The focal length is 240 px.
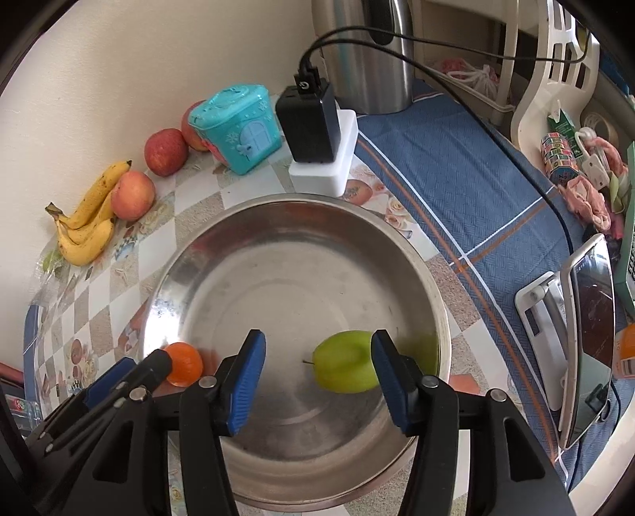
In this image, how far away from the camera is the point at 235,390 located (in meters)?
0.07

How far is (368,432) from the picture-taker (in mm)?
135

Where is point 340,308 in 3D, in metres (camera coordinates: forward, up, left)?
(0.176, -0.026, -0.017)

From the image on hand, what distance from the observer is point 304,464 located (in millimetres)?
132

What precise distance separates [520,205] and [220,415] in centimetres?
28.7

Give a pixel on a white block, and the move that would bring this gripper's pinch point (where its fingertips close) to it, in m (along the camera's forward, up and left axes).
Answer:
[322, 177], offset (0.068, 0.118, -0.004)

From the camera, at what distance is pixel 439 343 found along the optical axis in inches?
4.81

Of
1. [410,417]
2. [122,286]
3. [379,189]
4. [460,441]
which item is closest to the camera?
[410,417]

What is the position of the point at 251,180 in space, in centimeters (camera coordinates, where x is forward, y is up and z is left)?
(25.1, 10.3, 7.3)

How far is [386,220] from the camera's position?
0.648 ft

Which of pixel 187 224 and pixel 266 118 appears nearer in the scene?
pixel 266 118

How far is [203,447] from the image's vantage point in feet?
0.15

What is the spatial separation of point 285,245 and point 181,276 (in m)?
0.10

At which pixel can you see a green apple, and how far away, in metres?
[346, 361], 0.129 metres

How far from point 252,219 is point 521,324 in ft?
0.78

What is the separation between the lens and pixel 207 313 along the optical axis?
0.20 metres

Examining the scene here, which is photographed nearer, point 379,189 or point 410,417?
point 410,417

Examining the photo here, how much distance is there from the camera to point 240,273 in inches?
8.03

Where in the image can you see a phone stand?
[543, 336]

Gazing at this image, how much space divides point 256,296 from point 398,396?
0.479 ft
